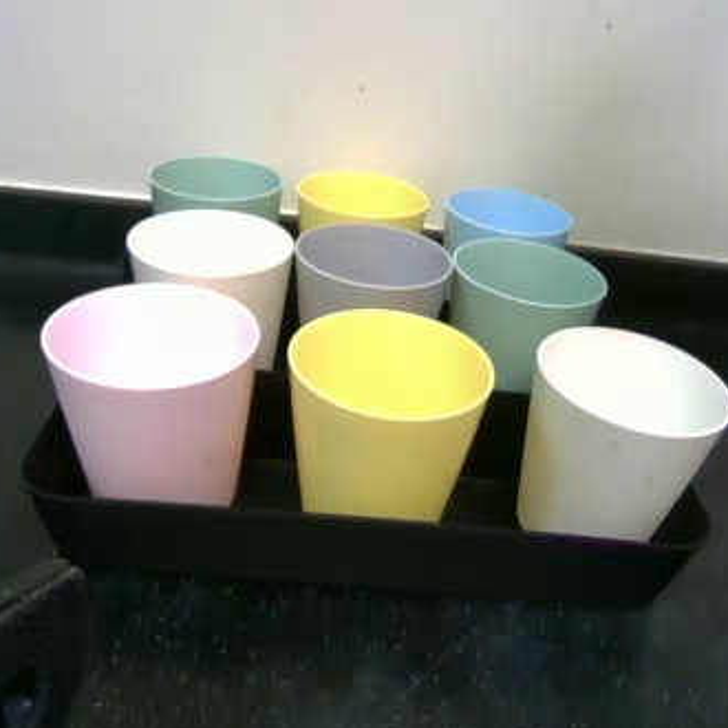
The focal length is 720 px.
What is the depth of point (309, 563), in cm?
27.8
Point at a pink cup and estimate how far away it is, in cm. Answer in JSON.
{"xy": [148, 343], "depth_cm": 29.0}
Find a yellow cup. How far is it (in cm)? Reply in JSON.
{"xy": [393, 373], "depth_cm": 30.6}
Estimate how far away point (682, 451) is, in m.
0.260
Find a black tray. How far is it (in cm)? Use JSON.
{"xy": [466, 554], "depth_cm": 27.6}
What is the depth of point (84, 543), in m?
0.269
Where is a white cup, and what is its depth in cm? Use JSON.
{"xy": [634, 404], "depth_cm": 30.3}
